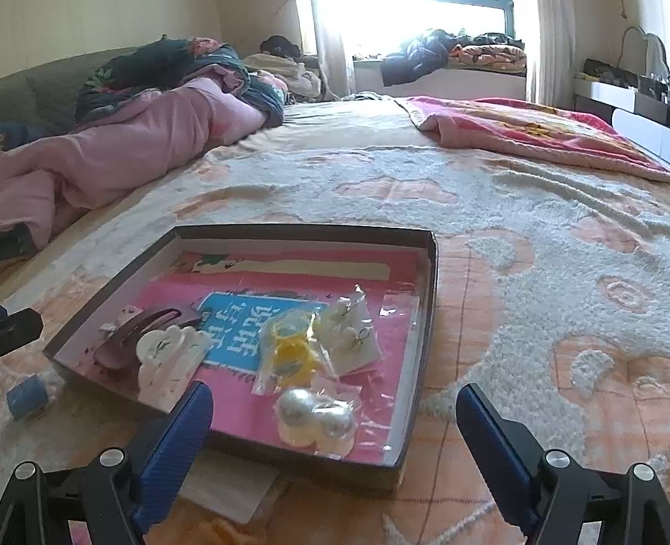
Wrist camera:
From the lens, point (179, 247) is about 39 centimeters away.
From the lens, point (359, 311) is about 24 centimeters away.
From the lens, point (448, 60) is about 220 centimeters away.
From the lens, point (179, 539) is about 13 centimeters away.
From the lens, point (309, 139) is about 85 centimeters away.
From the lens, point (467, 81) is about 223 centimeters away.
